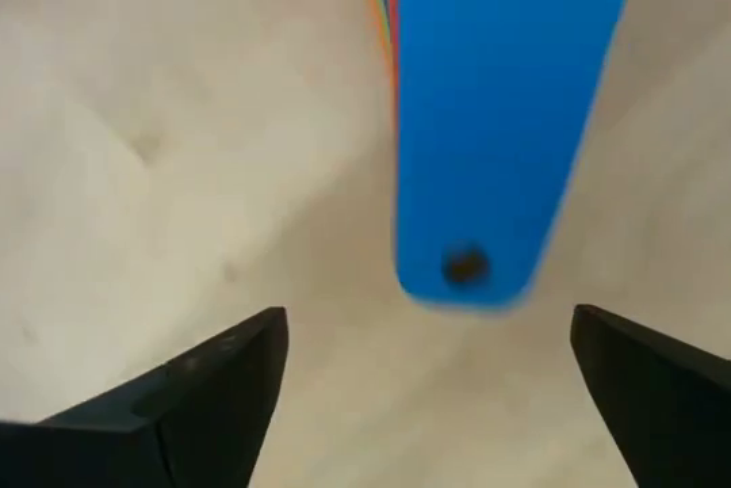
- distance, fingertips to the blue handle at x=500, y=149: 0.048 m
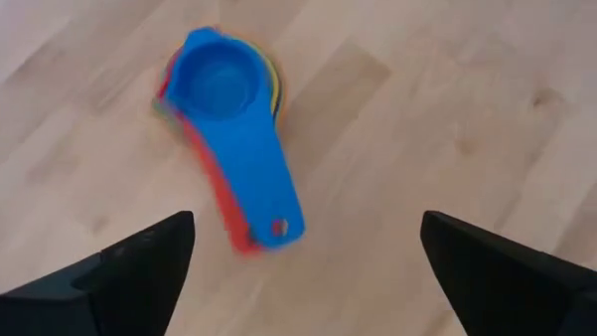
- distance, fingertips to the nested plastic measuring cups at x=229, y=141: 0.091 m
